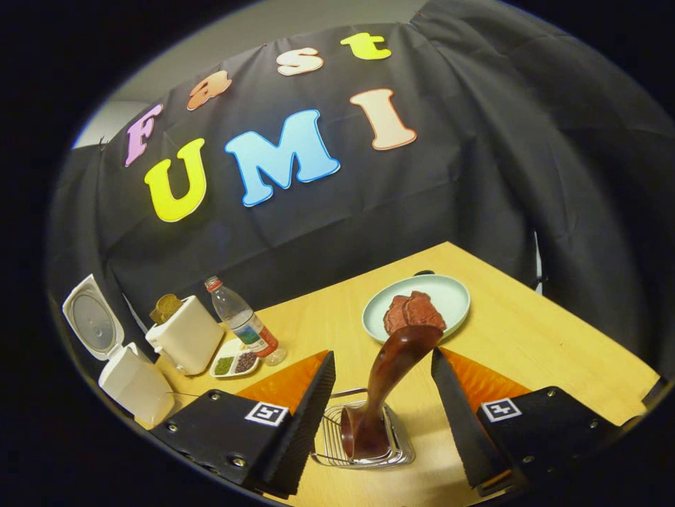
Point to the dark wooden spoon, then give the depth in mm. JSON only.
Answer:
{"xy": [389, 377], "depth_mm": 107}

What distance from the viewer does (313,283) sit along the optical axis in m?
0.747

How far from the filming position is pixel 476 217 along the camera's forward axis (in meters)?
0.628

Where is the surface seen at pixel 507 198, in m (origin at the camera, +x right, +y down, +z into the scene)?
(0.508, -0.200, 0.529)

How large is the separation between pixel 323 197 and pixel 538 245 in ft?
2.263

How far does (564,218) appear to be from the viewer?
363 mm

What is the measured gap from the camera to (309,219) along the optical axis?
0.700m

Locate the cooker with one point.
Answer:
(135,384)

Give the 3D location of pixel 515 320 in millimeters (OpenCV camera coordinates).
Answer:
(252, 113, 238)

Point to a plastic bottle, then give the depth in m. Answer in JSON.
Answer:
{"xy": [242, 324], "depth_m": 0.361}

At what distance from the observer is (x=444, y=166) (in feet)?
2.049

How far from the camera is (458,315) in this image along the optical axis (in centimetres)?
29.7

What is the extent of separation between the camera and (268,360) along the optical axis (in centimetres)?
38.7

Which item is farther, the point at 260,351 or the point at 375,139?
the point at 375,139

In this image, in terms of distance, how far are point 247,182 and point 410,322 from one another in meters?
0.667

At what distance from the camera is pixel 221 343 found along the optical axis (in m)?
0.548

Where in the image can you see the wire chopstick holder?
(332,445)

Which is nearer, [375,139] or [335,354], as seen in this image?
[335,354]

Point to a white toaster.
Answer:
[185,335]

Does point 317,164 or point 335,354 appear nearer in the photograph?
point 335,354

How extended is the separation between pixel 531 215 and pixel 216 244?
3.325 ft

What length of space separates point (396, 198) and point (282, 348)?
57.2cm
